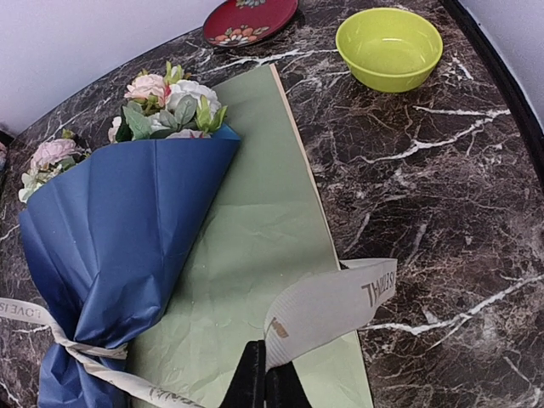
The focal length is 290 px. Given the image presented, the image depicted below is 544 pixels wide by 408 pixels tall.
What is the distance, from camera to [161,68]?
1.434ft

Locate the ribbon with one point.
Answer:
(331, 301)

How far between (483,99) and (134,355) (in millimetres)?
489

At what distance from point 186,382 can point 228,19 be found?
0.51m

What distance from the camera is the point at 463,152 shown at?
0.779ft

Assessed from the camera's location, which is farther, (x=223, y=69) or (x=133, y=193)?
(x=223, y=69)

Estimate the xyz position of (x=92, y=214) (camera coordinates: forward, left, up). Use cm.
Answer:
(23.0, 15.4, -0.9)

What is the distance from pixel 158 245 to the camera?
24.8cm

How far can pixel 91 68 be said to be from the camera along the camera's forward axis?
20.34 inches

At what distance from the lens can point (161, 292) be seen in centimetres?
25.4

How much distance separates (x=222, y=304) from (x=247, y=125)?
7.86 inches

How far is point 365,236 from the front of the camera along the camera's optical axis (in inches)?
9.81

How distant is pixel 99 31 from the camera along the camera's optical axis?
1.429 ft

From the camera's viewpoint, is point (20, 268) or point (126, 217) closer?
point (126, 217)

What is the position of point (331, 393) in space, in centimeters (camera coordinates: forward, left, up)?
(21.2, -5.9, -16.3)

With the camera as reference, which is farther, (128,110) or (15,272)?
(15,272)

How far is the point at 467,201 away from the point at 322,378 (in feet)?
0.68

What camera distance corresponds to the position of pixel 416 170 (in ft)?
0.82
